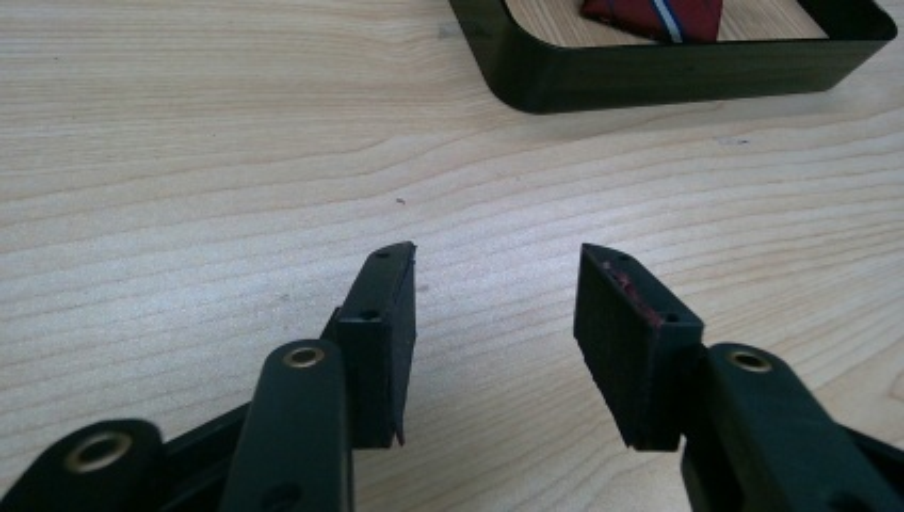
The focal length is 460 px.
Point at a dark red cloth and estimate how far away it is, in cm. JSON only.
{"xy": [664, 20], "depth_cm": 19.4}
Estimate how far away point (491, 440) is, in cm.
12.0
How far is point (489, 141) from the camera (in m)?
0.168
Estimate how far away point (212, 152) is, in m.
0.142
